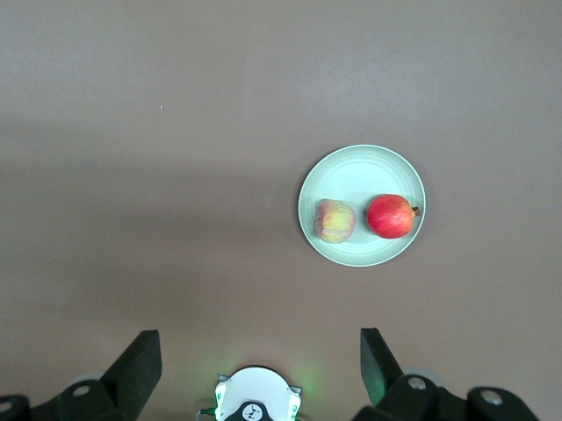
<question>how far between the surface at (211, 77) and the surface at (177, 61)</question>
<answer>Looks like 64 mm.</answer>
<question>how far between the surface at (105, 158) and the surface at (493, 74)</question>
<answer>Looks like 700 mm.</answer>
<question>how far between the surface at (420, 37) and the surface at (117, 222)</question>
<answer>Looks like 644 mm.</answer>
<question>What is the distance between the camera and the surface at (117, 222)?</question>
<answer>Depth: 673 mm.</answer>
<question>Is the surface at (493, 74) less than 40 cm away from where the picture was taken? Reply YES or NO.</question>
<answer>NO</answer>
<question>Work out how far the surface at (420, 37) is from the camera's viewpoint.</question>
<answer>It's 549 mm away.</answer>
